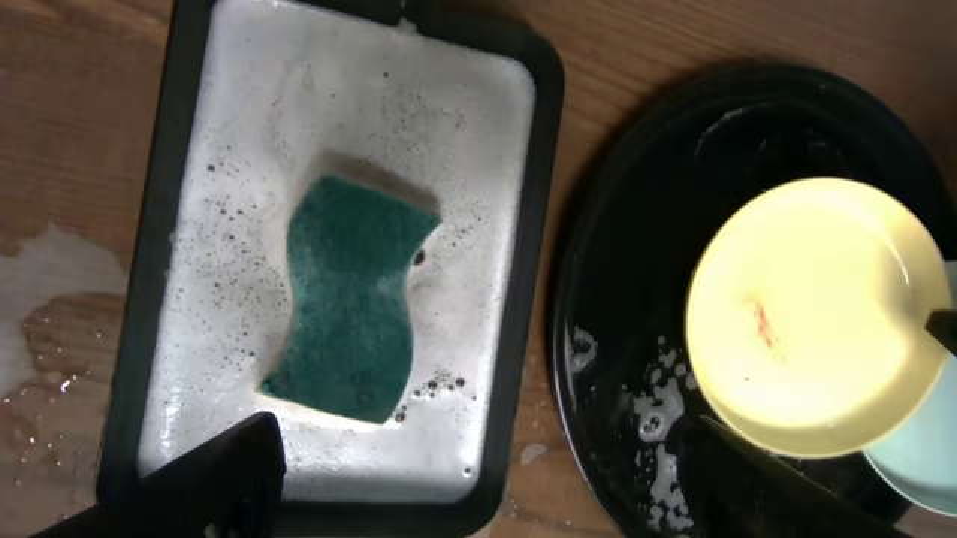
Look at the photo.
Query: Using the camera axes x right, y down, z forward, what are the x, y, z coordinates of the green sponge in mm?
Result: -63, -19, 249
